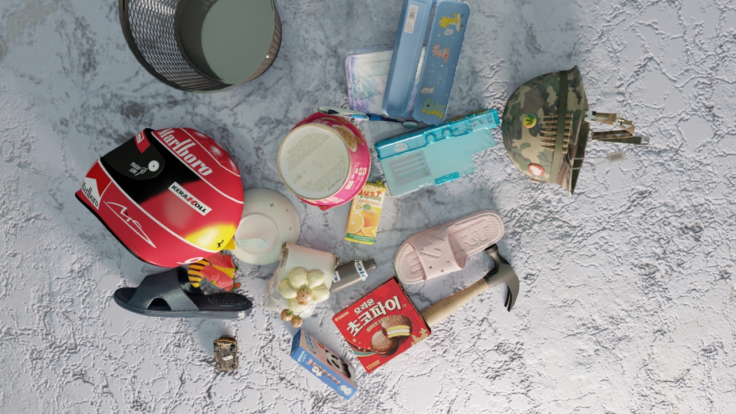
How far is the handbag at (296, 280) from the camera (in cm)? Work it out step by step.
Endpoints: (323, 251), (294, 327)
Physical span: about 15.6 cm
Apparent span = sqrt((323 - 294)^2 + (327 - 251)^2) = 81 px
Focal length: about 530 px
Depth = focal length * physical span / apparent span = 530 * 15.6 / 81 = 102.1 cm
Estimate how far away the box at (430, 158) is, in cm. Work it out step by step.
Endpoints: (378, 159), (500, 122)
Physical span: about 23.8 cm
Apparent span = sqrt((500 - 378)^2 + (159 - 122)^2) = 127 px
Depth = focal length * physical span / apparent span = 530 * 23.8 / 127 = 99.3 cm
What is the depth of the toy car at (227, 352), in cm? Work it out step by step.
Endpoints: (225, 335), (225, 370)
Physical span: about 7.3 cm
Apparent span = 370 - 335 = 35 px
Depth = focal length * physical span / apparent span = 530 * 7.3 / 35 = 110.5 cm
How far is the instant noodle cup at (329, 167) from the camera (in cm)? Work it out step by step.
Endpoints: (323, 113), (323, 210)
Physical span: about 17.8 cm
Apparent span = 210 - 113 = 97 px
Depth = focal length * physical span / apparent span = 530 * 17.8 / 97 = 97.3 cm
